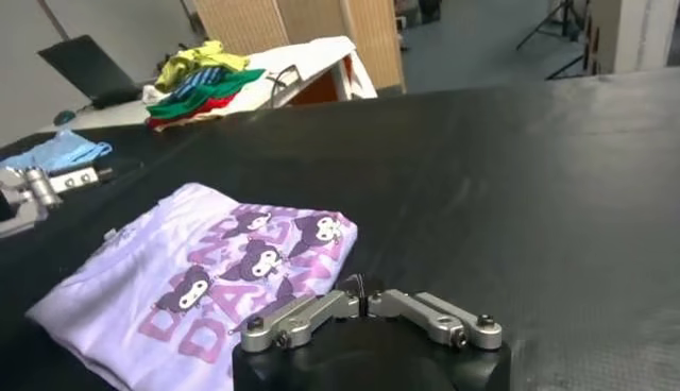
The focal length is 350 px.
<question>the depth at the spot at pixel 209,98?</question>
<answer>0.809 meters</answer>
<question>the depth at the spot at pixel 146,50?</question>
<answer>3.255 meters</answer>
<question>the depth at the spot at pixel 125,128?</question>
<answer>1.026 meters</answer>
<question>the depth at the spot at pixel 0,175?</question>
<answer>0.220 meters</answer>
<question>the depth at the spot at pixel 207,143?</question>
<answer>0.680 meters</answer>
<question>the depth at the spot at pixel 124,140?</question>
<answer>0.901 meters</answer>
